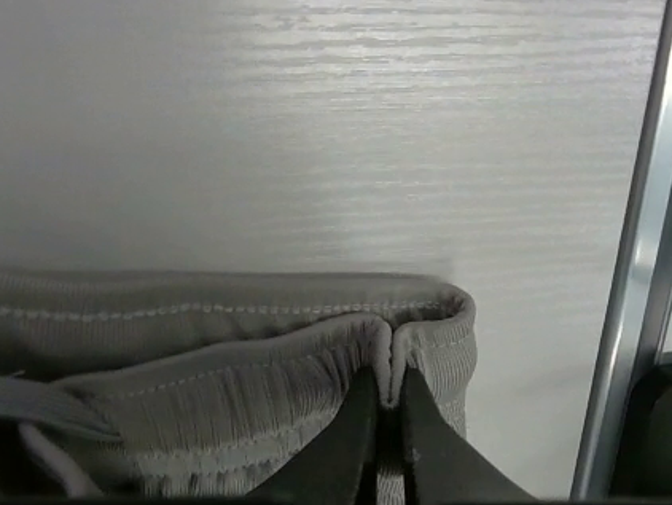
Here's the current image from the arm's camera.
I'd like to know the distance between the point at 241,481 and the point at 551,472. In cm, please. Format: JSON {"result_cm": 10.4}
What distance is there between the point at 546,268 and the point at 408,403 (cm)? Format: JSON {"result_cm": 6.7}
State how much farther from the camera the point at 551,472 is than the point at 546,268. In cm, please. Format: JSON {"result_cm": 2.7}
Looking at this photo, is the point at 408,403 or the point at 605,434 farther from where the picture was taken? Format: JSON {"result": "point at 605,434"}
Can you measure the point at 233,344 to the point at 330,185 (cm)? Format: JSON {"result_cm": 4.1}
